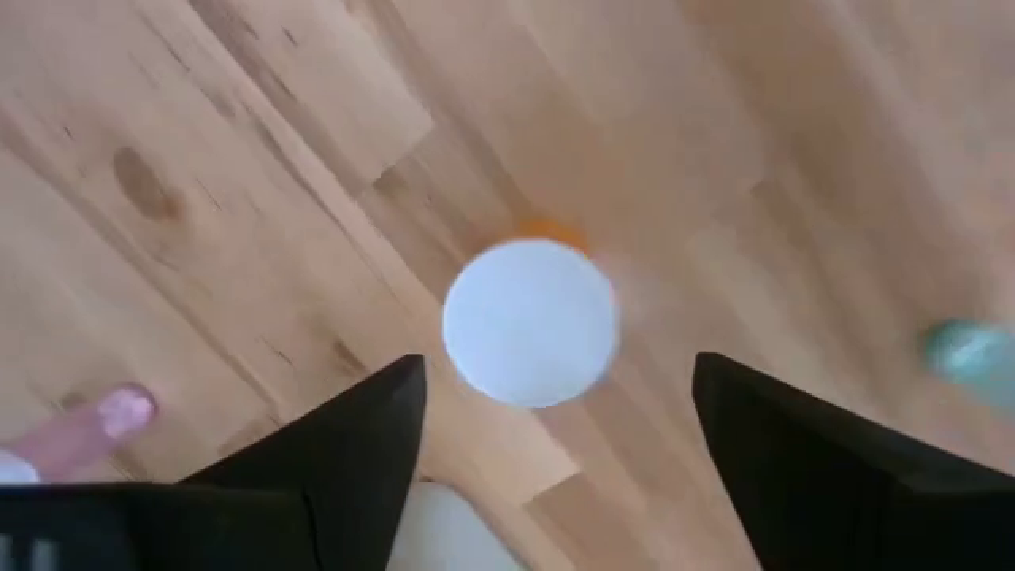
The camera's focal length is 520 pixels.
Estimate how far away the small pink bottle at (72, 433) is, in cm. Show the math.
Real size ~ 2.2 cm
Edge pixels: (63, 415), (89, 464)
Size in the image = sqrt((89 - 63)**2 + (464 - 415)**2) = 55 px
Distance = focal length * real size / size in the image = 520 * 2.2 / 55 = 20.8 cm
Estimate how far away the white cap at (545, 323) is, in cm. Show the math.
Real size ~ 4.2 cm
Edge pixels: (443, 323), (617, 323)
Size in the image = 617 - 443 = 174 px
Distance = focal length * real size / size in the image = 520 * 4.2 / 174 = 12.6 cm
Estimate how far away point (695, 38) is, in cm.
17.0
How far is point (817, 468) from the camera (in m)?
0.069
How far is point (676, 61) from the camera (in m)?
0.173
